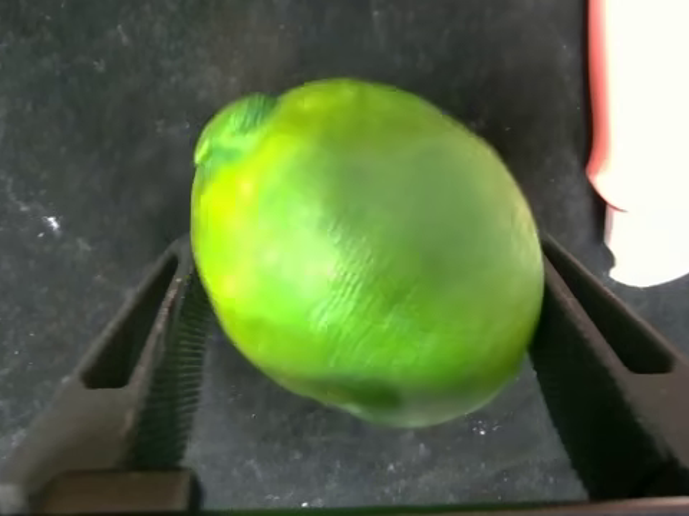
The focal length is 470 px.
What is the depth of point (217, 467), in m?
0.148
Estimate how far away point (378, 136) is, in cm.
7.3
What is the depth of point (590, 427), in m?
0.078
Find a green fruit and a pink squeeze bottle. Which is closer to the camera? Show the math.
Green fruit: pixel (366, 250), depth ≈ 6.9 cm
Pink squeeze bottle: pixel (686, 55), depth ≈ 10.4 cm
Compare the depths: 6.9 < 10.4
Closer: green fruit
